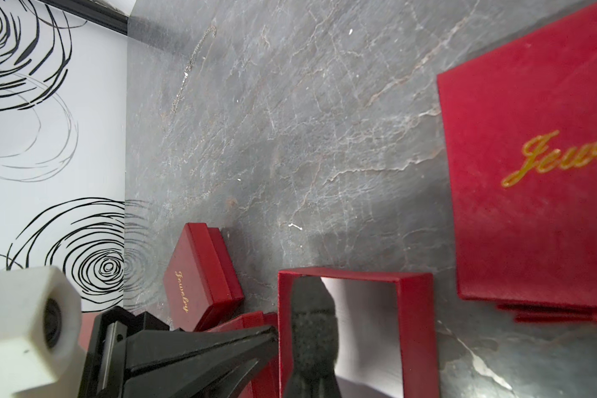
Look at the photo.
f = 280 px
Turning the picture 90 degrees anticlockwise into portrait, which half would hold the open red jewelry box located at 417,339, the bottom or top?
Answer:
top
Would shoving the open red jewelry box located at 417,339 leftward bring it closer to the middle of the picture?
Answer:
yes
